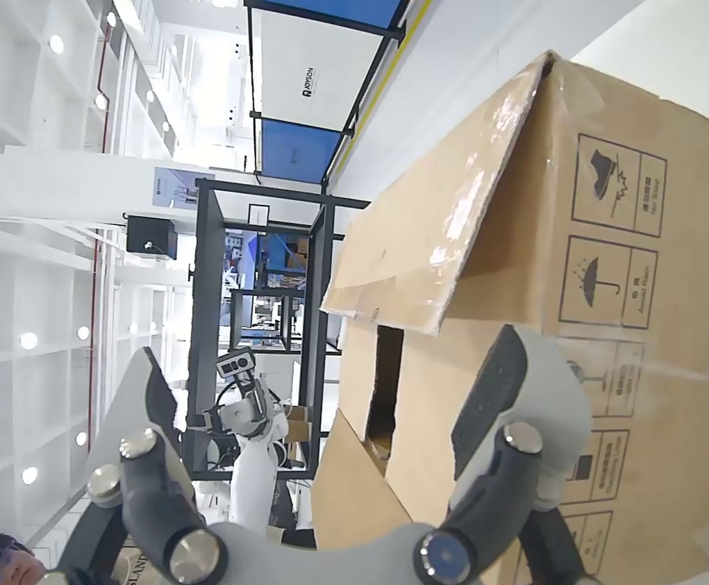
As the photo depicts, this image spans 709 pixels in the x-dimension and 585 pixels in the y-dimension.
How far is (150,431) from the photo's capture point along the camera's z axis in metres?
0.076

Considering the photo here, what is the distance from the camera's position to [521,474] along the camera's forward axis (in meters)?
0.068

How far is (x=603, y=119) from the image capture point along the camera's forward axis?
5.72 inches

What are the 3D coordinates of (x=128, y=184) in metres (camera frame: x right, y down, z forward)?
(-2.003, -0.933, 2.848)

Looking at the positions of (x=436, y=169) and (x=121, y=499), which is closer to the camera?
(x=121, y=499)

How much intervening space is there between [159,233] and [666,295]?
3.355m

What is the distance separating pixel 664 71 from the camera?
0.229 metres

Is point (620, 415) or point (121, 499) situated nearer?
point (121, 499)

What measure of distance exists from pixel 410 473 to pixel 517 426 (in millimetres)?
168

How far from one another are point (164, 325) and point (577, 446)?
5.754 metres

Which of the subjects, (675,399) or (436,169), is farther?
(436,169)

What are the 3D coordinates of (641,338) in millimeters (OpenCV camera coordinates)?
(129, 21, 151)

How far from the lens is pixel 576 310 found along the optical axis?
0.468ft

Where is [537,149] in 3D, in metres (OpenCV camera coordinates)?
(0.077, -0.060, 0.147)

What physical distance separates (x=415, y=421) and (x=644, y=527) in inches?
4.94

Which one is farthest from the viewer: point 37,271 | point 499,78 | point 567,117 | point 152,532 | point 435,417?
point 37,271

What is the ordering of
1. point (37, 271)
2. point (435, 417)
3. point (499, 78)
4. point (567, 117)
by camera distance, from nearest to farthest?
point (567, 117)
point (435, 417)
point (499, 78)
point (37, 271)

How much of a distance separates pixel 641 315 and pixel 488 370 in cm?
10.8

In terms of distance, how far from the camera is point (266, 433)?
0.599 metres

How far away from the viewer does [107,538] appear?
64 millimetres

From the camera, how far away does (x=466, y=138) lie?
18.4 cm

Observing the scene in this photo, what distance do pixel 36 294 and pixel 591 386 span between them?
15.788ft

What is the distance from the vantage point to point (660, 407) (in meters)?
0.155
